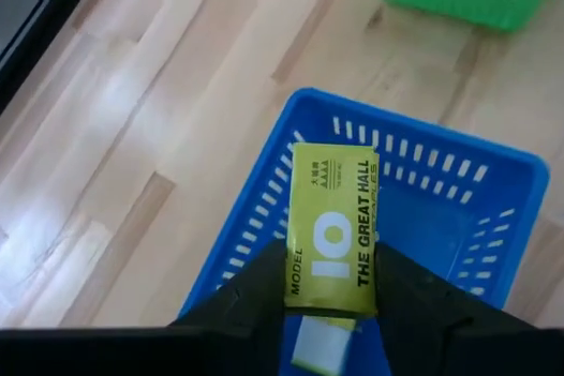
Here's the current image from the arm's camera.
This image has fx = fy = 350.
For the blue basket at [487, 214] to get to the yellow staple box at [334, 230], it must be dragged across the image to the left.
Pushing the blue basket at [487, 214] to the yellow staple box at [334, 230] moves it, in depth from the camera, closer
The vertical direction in the image that takes the gripper toward the yellow staple box at [334, 230] is up.
